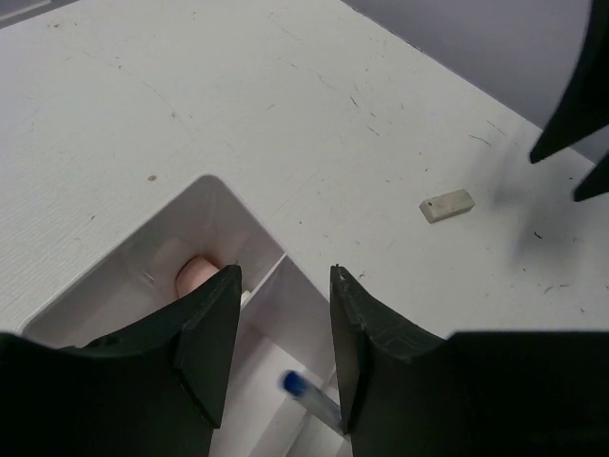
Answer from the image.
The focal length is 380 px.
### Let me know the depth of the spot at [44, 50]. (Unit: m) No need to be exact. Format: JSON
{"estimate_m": 0.34}

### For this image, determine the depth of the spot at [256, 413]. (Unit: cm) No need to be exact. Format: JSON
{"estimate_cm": 24}

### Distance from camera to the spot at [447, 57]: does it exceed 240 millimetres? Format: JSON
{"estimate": true}

